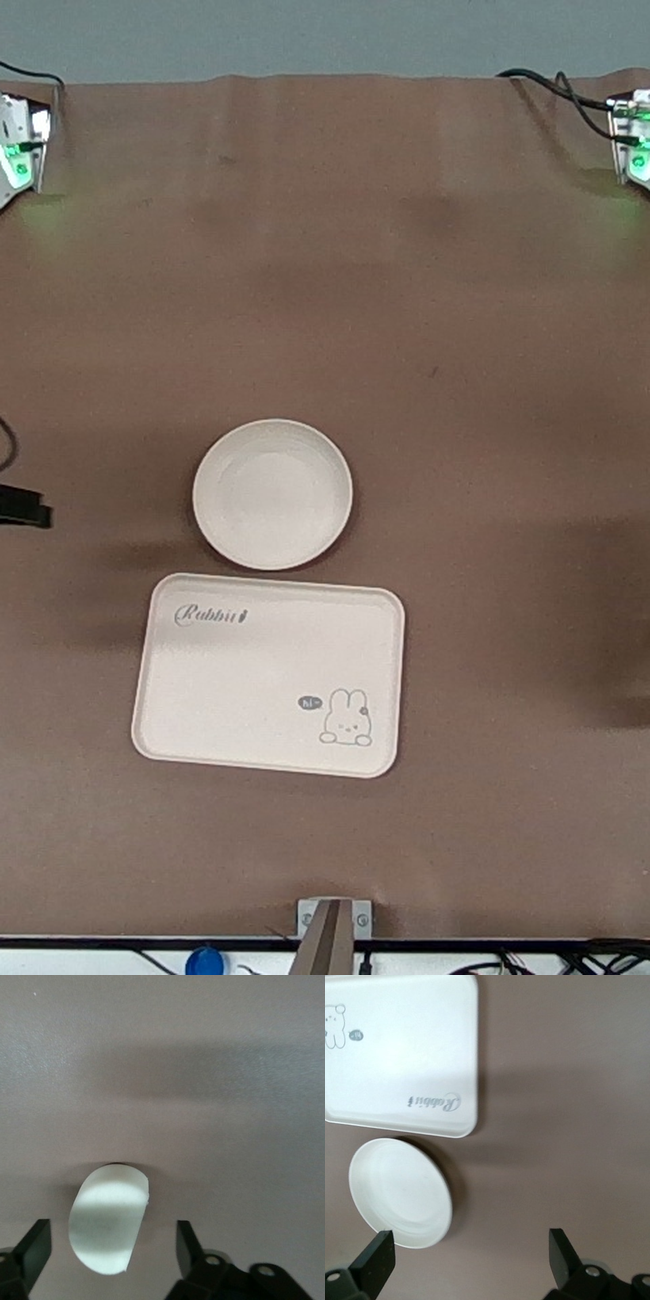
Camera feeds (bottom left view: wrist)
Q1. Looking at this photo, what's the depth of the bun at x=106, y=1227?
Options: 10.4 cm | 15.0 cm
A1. 15.0 cm

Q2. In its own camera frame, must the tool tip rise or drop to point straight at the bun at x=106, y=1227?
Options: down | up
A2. up

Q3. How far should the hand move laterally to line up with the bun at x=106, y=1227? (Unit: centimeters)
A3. 0.3 cm left

